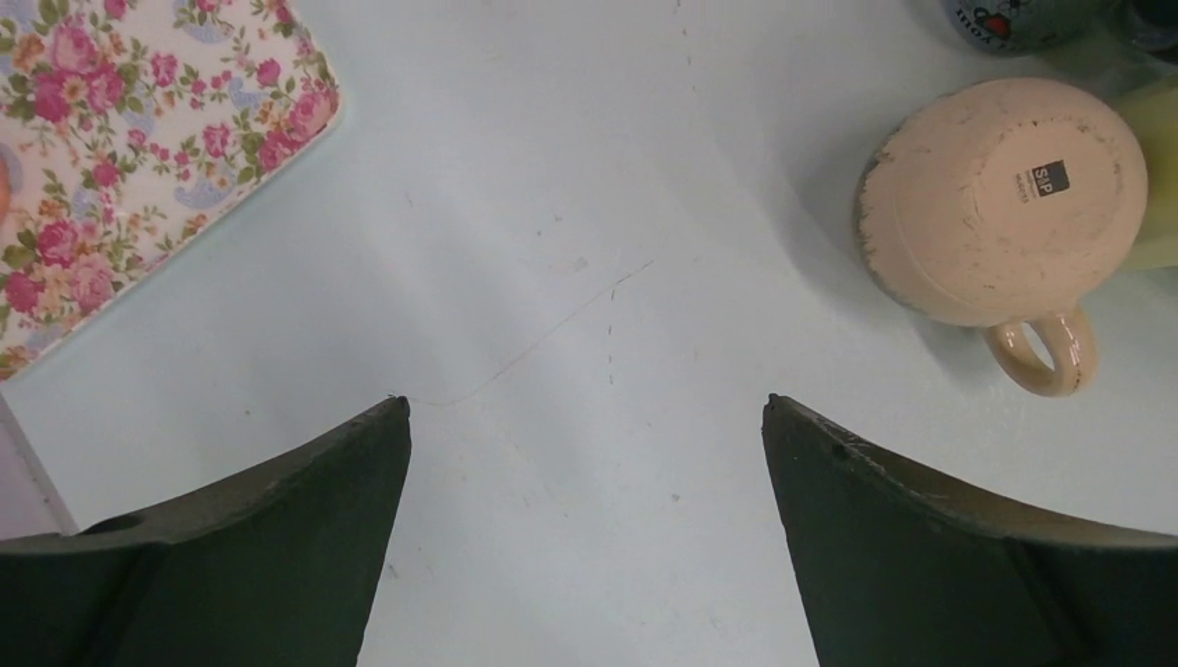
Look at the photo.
depth from camera, the beige mug seen at 999,207 vs the floral tray seen at 170,96: closer
In image terms, the vertical direction the beige mug seen at 999,207 must move to reach the floral tray seen at 170,96 is up.
Taking the beige mug seen at 999,207 as reference, the floral tray seen at 170,96 appears on the left side in the photo.
